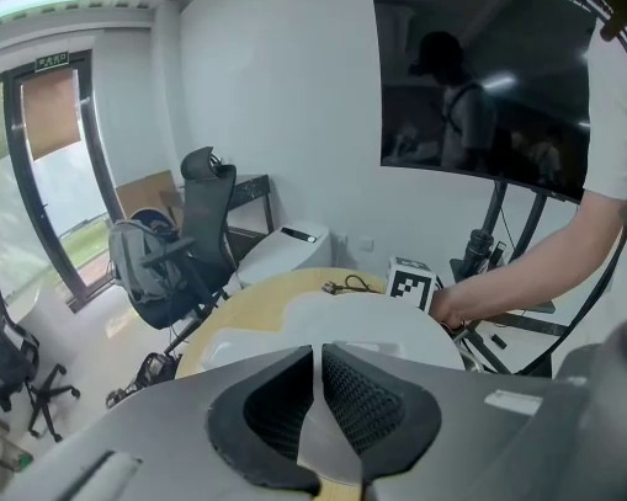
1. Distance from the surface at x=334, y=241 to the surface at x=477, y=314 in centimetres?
114.8 cm
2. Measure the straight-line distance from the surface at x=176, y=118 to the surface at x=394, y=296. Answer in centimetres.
223.2 cm
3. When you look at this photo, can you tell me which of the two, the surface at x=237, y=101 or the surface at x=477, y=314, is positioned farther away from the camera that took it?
the surface at x=237, y=101
